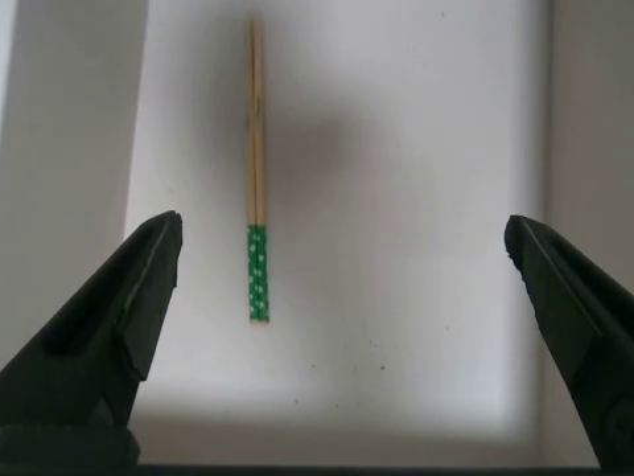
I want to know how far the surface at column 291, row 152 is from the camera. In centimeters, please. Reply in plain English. The z-distance from the camera to the surface at column 291, row 152 is 35 centimeters.
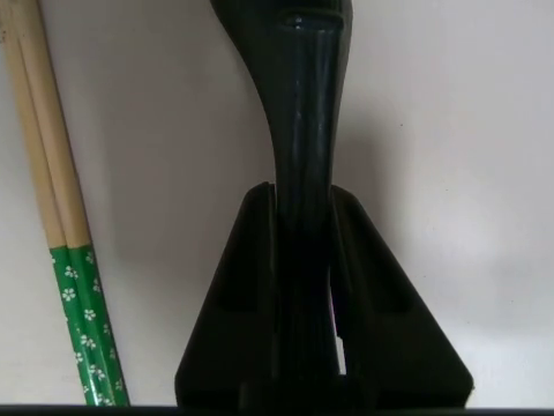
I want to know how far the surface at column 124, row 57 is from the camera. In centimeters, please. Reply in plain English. The z-distance from the camera to the surface at column 124, row 57 is 14 centimeters.
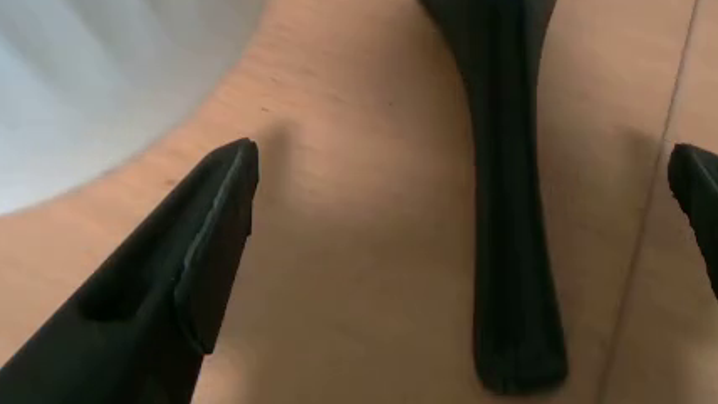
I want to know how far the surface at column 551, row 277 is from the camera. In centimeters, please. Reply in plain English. The z-distance from the camera to the surface at column 551, row 277 is 16 centimeters.
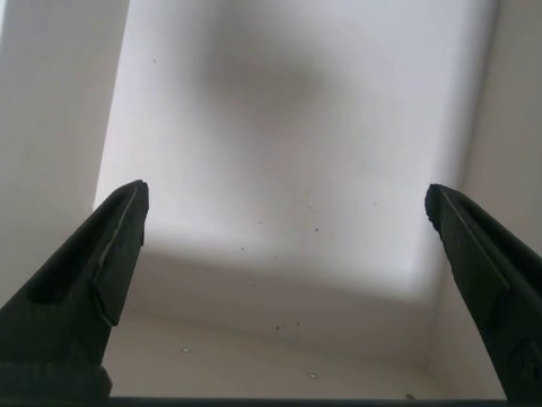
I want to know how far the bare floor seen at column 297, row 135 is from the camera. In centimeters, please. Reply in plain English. The z-distance from the camera to the bare floor seen at column 297, row 135 is 34 centimeters.
